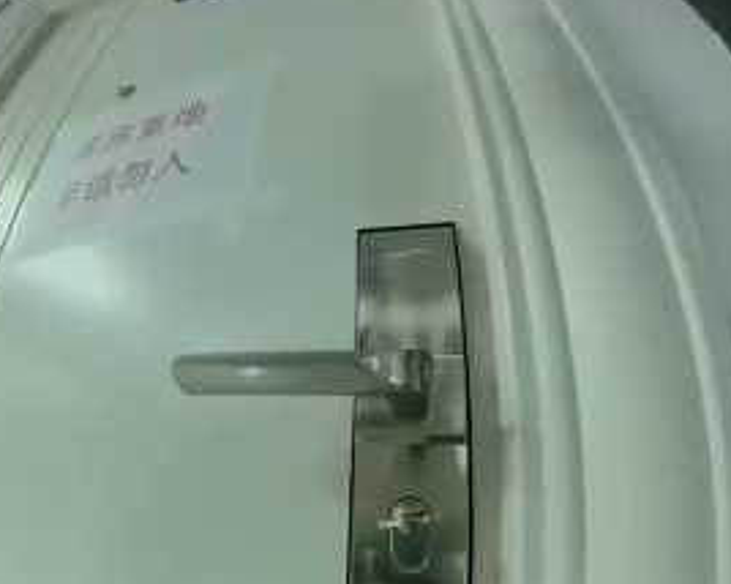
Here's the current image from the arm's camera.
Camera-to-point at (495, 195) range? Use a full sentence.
The point at (495, 195) has a depth from the camera of 27.6 centimeters.
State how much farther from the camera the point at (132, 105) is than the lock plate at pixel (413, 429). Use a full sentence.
The extra depth of the point at (132, 105) over the lock plate at pixel (413, 429) is 26.5 centimeters.
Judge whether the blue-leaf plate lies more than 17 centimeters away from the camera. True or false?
I can't find the blue-leaf plate in this picture.
